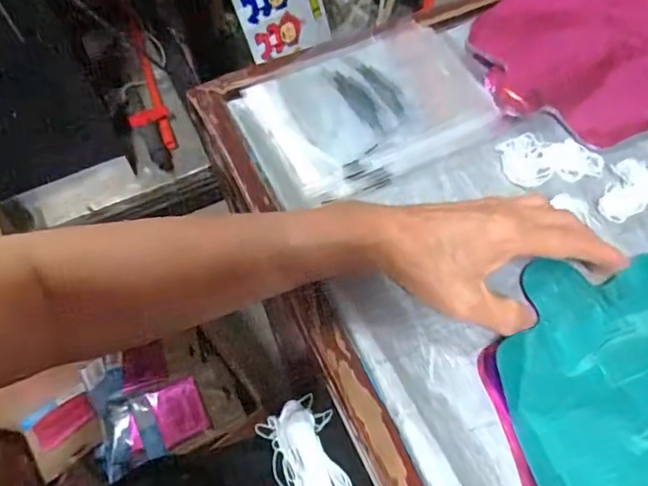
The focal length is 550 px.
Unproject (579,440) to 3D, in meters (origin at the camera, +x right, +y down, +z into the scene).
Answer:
(0.159, 0.123, 0.339)

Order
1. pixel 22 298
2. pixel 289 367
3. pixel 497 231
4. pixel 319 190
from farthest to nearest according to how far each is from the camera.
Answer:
pixel 289 367, pixel 319 190, pixel 497 231, pixel 22 298

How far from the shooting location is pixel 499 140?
0.456 m

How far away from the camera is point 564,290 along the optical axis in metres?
0.379

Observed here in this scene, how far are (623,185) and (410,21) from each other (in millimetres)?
253

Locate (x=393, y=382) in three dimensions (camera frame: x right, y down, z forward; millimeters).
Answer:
(44, 88, 346)

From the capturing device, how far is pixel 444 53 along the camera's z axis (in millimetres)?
517

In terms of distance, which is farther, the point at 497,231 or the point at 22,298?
the point at 497,231

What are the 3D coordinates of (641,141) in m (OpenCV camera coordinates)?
(0.266, -0.085, 0.457)

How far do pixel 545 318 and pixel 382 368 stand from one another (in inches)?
4.63

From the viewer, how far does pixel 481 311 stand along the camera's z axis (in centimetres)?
33.8

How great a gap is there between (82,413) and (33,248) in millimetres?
641

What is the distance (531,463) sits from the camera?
12.93 inches

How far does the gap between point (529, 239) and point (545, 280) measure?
6.0 cm

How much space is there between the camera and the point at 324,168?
1.416ft

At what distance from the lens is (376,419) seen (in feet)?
1.073

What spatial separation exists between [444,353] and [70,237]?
0.245 metres

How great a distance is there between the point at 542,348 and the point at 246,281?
0.655 feet

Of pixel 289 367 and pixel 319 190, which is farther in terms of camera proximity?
pixel 289 367

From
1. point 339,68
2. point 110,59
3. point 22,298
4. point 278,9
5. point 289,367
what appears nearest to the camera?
point 22,298

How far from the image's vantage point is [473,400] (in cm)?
34.7

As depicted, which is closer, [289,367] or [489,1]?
[489,1]

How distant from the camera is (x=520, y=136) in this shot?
44.7 cm
